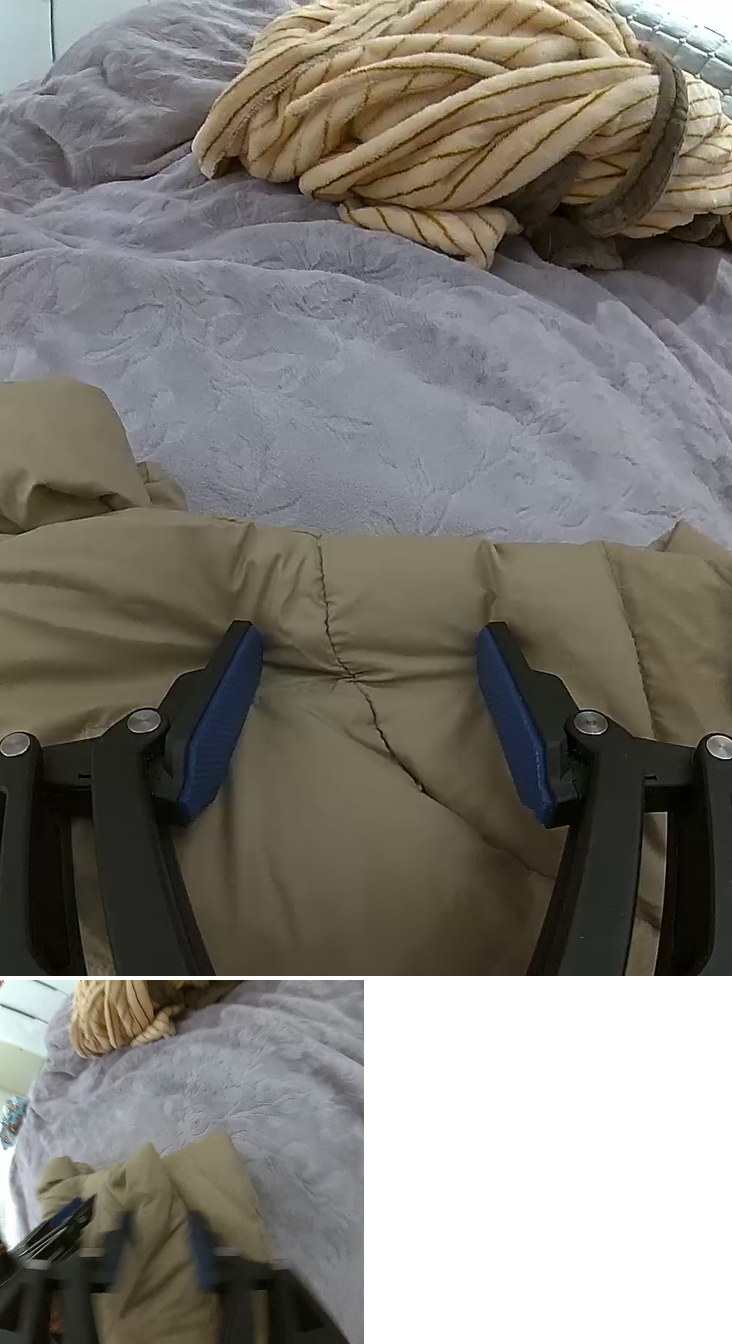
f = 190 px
Looking through the camera, the spot at pixel column 27, row 1130 is about 59.1 centimetres away.
From the lens, the spot at pixel column 130, row 1097 is about 32.6 centimetres away.
The spot at pixel column 36, row 1064 lies at a distance from the spot at pixel column 65, row 1027 of about 229.8 centimetres.
The spot at pixel column 213, row 1207 sits 14.5 centimetres from the camera.
From the viewpoint of this photo, the spot at pixel column 65, row 1027 is 45.4 centimetres away.
A string stretched from the spot at pixel column 213, row 1207 to the spot at pixel column 23, row 1166 would measure 86.2 centimetres.
Looking through the camera, the spot at pixel column 36, row 1064 is about 181.2 centimetres away.
As for the spot at pixel column 118, row 1029 and the spot at pixel column 23, row 1166, the farther away is the spot at pixel column 23, row 1166.
